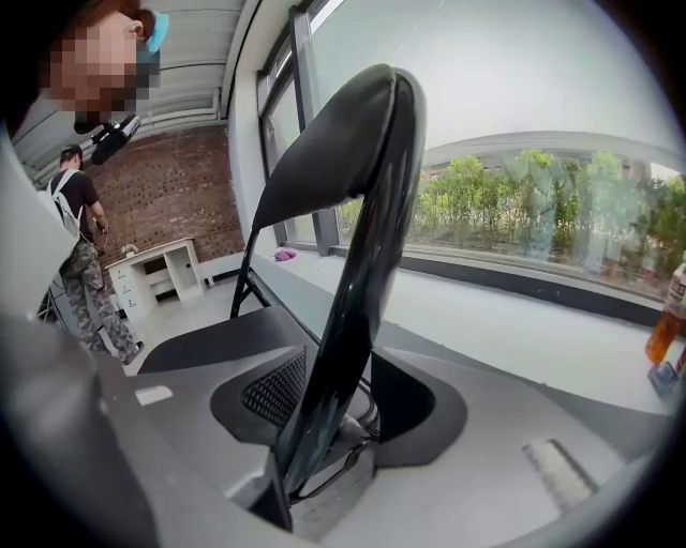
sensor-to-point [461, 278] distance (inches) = 16.3
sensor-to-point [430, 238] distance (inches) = 21.6
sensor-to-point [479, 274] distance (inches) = 14.4
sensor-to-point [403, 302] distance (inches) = 15.0
